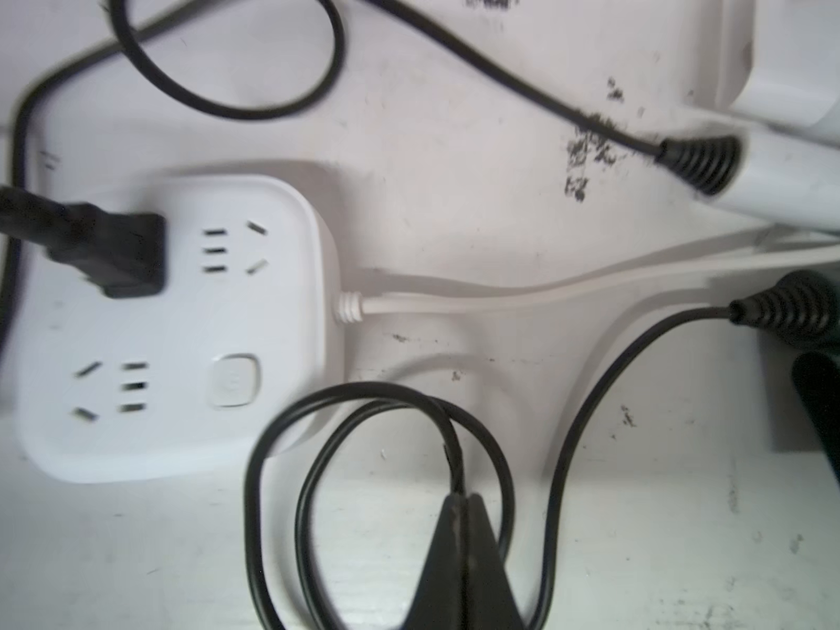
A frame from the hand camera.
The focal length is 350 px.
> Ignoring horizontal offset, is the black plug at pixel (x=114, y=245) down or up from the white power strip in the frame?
Up.
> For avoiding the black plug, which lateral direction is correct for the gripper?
Right.
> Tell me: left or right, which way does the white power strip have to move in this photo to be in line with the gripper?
Right.
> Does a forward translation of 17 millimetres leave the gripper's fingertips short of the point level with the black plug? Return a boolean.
True
